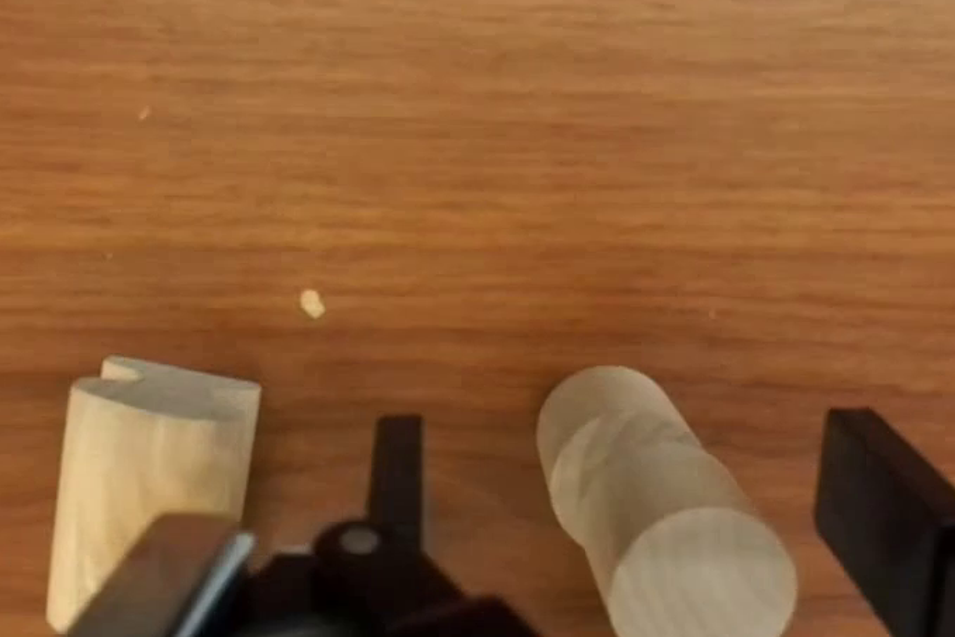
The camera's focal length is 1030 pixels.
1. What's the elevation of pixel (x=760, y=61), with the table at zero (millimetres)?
0
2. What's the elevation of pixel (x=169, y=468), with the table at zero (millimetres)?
30
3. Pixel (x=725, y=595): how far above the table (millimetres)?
76
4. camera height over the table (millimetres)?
211
